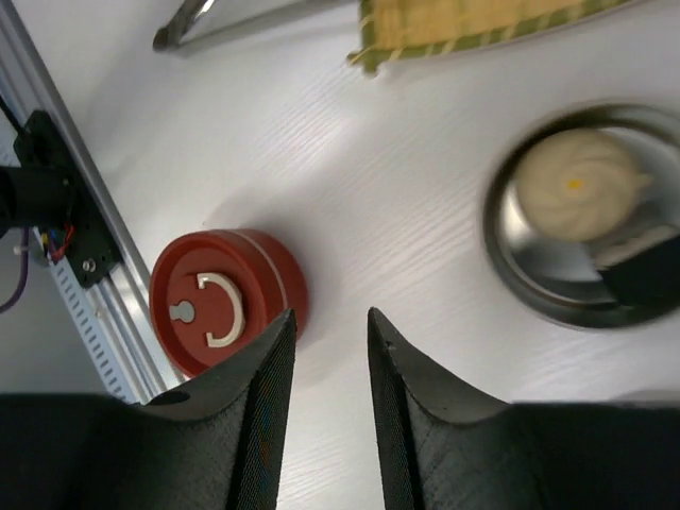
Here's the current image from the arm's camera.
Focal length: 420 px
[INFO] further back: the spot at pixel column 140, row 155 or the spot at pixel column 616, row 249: spot at pixel column 140, row 155
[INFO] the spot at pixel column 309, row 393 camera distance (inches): 13.6
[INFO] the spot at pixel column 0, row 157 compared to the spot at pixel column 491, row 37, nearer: spot at pixel column 491, row 37
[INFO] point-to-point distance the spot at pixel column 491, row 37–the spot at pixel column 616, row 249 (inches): 5.6
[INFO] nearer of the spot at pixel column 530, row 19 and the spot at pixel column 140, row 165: spot at pixel column 530, row 19
